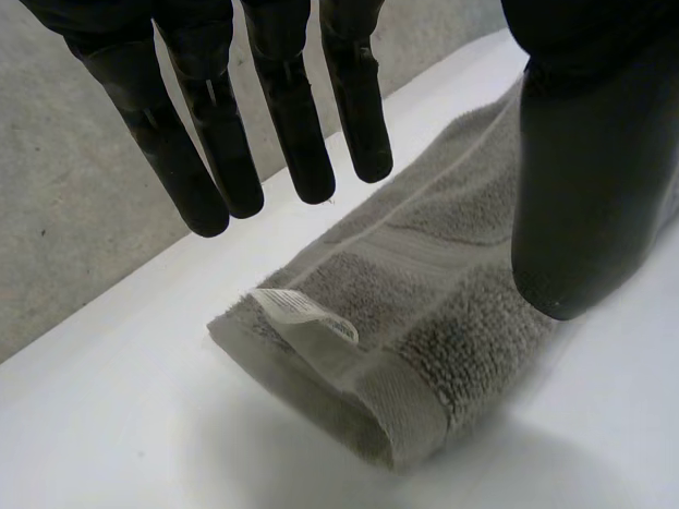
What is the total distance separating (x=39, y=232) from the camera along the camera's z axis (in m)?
0.510

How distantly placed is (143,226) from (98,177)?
0.081m

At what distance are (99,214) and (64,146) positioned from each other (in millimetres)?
88

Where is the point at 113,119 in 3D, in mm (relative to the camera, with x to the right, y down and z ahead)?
(-287, -172, 543)

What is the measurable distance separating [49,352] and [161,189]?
0.245 metres

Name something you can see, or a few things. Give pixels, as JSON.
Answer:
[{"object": "small white label", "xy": [304, 311]}]

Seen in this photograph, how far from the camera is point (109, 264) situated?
557mm

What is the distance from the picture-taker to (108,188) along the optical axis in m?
0.548

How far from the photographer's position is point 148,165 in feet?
1.880

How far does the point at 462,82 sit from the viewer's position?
27.23 inches

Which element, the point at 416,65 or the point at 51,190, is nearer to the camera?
the point at 51,190

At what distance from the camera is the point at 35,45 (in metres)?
0.489

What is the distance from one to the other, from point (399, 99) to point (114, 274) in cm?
53.6

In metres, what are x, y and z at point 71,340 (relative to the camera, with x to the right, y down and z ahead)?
(-0.286, 0.092, 0.454)

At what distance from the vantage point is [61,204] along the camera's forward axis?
1.705ft

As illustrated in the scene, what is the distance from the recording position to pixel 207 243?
54.3cm

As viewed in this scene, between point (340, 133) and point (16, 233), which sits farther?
point (340, 133)
